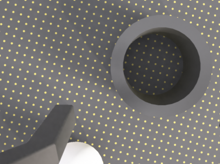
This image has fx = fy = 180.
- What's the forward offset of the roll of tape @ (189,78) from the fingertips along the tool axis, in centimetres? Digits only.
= 9.7
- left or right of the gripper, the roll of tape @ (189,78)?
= right
